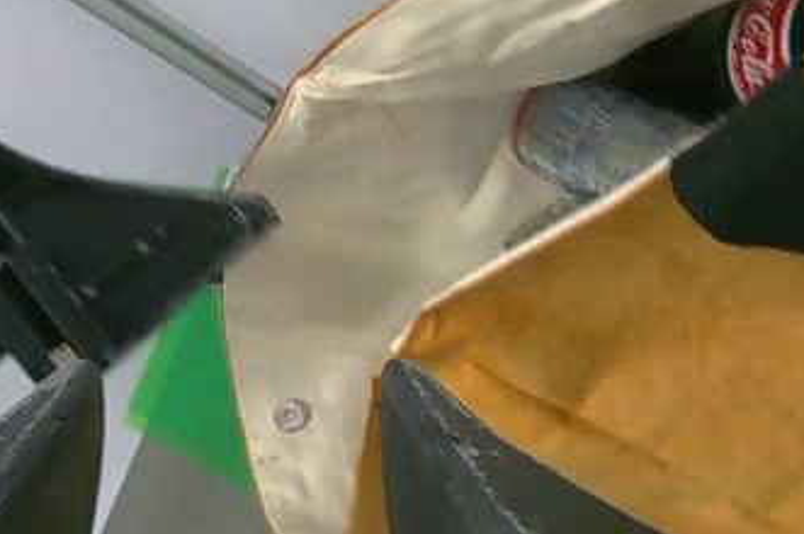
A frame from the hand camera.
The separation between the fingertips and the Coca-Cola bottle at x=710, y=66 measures 29.0 cm.
